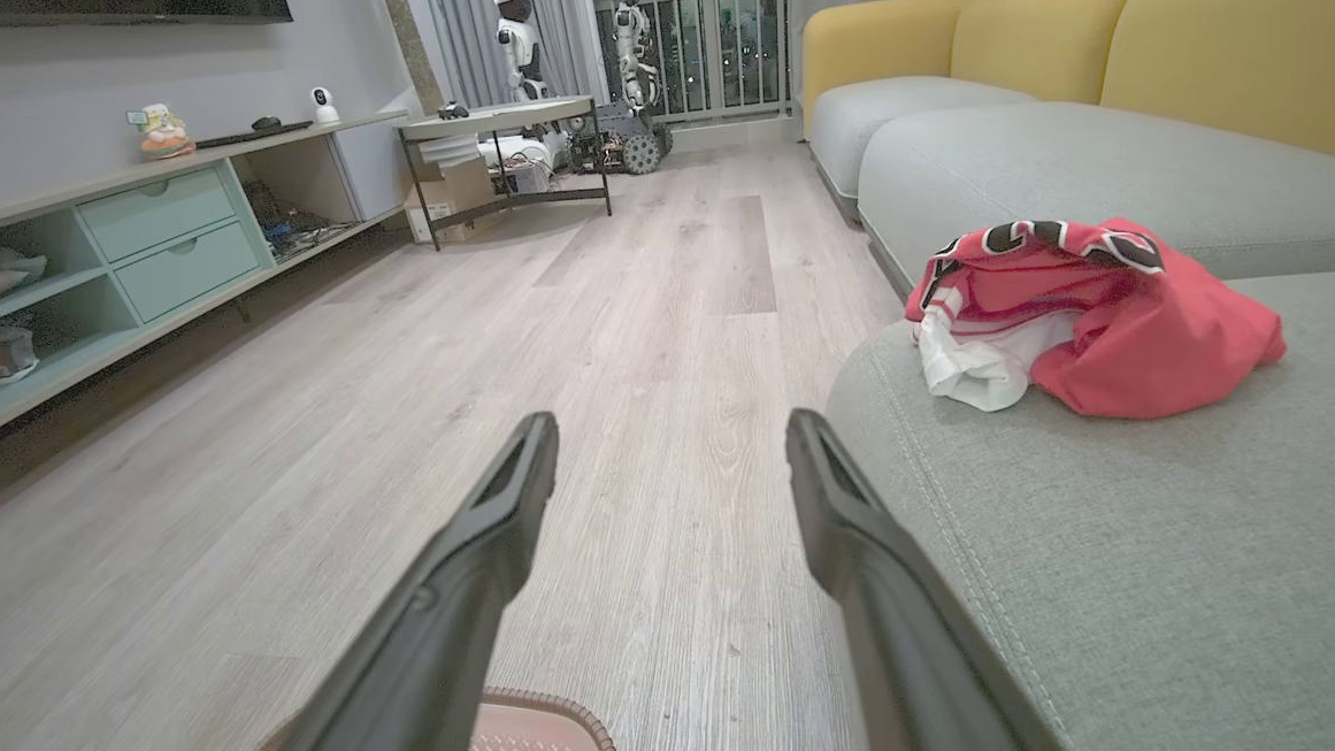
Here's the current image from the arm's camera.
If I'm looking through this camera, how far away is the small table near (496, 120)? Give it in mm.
~2193 mm
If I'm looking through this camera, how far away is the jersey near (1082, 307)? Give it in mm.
~362 mm
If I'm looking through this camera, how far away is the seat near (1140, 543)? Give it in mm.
~271 mm
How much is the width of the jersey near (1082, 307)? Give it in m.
~0.111 m
